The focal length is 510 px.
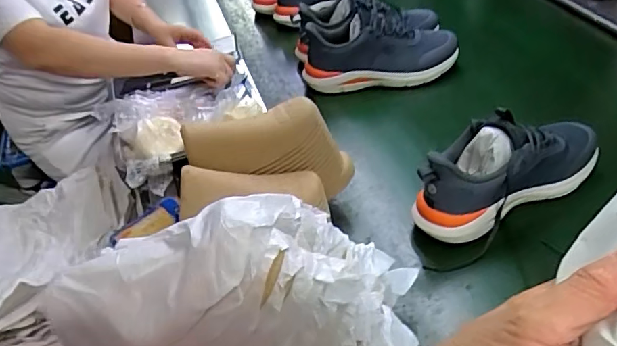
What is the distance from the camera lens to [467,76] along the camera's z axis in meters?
1.044

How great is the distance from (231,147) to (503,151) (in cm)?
36.1

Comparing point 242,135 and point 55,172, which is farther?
point 55,172

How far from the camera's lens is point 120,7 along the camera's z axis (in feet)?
3.772

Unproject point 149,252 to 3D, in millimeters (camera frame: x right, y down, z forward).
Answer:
(-137, 68, 441)

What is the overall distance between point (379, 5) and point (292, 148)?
54.5 cm

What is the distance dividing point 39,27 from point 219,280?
657 mm

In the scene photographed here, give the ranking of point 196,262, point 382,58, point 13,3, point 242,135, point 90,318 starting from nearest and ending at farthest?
point 196,262 → point 90,318 → point 242,135 → point 13,3 → point 382,58

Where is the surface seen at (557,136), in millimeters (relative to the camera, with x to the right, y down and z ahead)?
(362, -54, 748)

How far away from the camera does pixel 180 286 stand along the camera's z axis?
1.300 feet

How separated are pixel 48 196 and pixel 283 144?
1.721 ft

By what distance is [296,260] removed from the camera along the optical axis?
16.57 inches

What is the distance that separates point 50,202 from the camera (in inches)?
36.79

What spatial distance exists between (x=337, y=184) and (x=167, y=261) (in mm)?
376

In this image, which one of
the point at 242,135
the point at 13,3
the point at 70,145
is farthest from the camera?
the point at 70,145

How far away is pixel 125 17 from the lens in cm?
115.1

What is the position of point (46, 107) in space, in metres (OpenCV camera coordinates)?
(-0.569, -0.142, 1.117)

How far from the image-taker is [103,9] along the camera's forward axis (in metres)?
1.107

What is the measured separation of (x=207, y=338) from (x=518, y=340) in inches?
10.55

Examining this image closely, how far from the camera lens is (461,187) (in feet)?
2.241

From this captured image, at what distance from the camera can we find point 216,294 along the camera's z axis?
38.6cm

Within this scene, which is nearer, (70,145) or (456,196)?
(456,196)

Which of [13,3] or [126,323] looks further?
[13,3]
